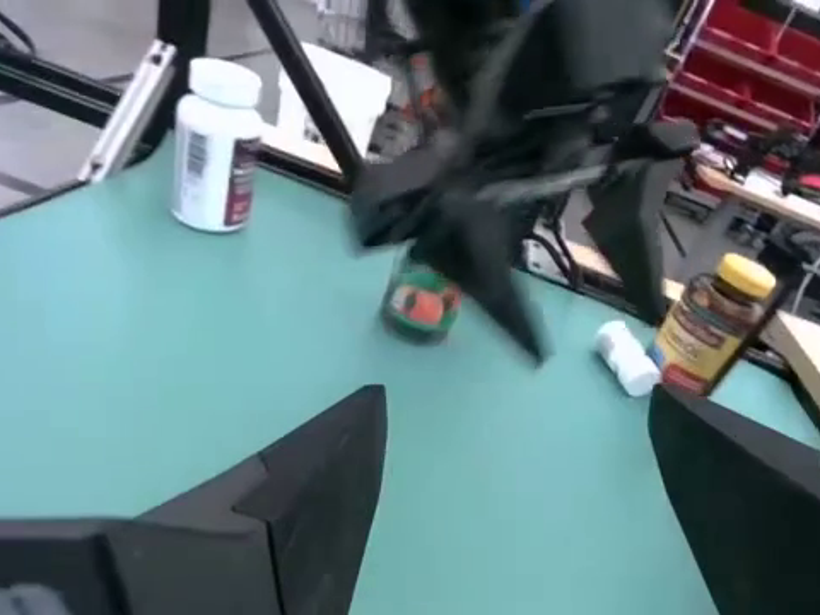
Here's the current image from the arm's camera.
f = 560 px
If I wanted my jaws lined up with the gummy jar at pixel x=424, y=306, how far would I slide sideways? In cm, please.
4.0 cm to the left.
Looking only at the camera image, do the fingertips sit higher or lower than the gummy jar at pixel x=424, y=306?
Lower.
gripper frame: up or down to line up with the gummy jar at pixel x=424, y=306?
Down.
